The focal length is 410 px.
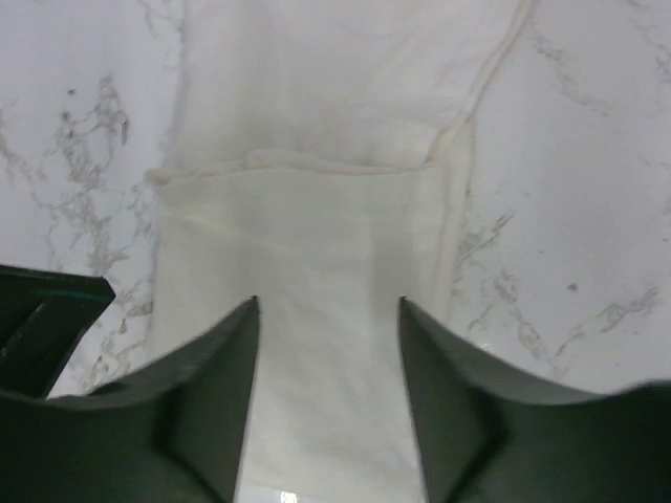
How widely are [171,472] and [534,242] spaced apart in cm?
24.1

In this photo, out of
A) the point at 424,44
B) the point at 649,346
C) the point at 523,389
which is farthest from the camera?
the point at 424,44

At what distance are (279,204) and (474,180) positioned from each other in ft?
0.42

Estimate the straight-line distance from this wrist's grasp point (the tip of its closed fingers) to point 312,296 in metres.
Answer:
0.12

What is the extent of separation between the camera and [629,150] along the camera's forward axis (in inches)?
9.71

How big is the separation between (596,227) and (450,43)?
0.498ft

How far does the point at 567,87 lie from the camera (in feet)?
0.84

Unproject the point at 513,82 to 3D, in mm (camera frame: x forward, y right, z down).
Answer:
(263, 116, -110)

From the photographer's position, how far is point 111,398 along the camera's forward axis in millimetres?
65

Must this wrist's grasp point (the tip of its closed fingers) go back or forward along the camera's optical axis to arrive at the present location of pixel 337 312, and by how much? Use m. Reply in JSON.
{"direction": "forward", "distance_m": 0.116}

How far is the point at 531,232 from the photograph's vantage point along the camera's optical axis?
0.25m

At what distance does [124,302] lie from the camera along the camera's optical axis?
0.975ft

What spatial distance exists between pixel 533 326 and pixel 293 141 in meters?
0.19

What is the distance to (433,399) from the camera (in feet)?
0.33

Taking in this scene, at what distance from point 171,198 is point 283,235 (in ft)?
0.27

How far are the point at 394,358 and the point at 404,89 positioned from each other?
0.584 ft

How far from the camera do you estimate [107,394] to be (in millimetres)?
70

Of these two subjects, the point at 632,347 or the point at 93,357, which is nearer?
the point at 632,347

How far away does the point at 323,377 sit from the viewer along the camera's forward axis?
26.4 cm

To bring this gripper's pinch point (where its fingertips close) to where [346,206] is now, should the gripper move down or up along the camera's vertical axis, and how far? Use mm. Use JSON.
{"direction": "up", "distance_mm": 51}

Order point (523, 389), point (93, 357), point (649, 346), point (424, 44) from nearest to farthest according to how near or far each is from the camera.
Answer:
point (523, 389), point (649, 346), point (424, 44), point (93, 357)

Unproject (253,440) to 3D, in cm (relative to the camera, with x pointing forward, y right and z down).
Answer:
(26.6, -5.2, 12.3)

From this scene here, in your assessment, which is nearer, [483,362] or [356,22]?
[483,362]

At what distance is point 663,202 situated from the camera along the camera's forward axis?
240mm

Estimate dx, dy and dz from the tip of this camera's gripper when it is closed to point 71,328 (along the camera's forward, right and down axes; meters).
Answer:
(0.027, -0.112, 0.012)

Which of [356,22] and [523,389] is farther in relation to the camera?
[356,22]

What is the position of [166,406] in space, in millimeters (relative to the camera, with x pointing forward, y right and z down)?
(67, -27, 25)
